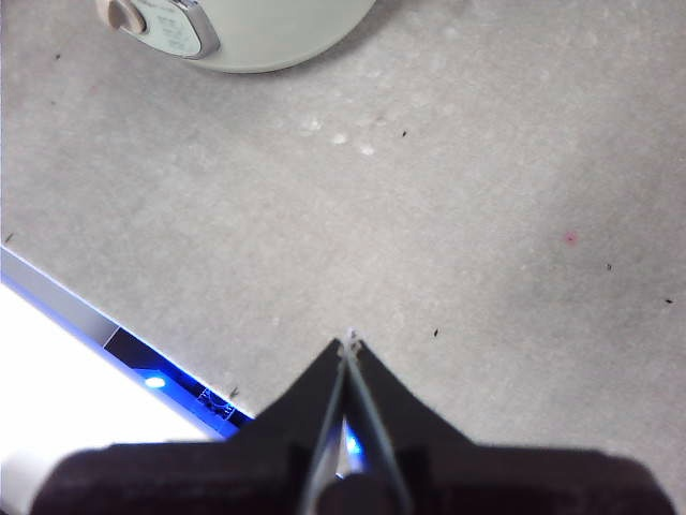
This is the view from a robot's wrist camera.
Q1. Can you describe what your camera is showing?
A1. My dark gripper points over a speckled grey surface with a few small dark specks, with part of a pale green rounded appliance with a knob at the top and a bright white area with blue light at the lower left.

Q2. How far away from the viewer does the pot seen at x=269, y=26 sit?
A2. 33.8 cm

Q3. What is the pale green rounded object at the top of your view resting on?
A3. A speckled grey surface

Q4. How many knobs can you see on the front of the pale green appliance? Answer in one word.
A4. One

